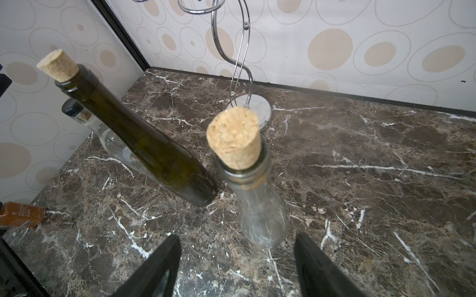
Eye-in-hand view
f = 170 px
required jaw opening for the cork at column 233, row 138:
21mm
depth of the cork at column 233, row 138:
65mm
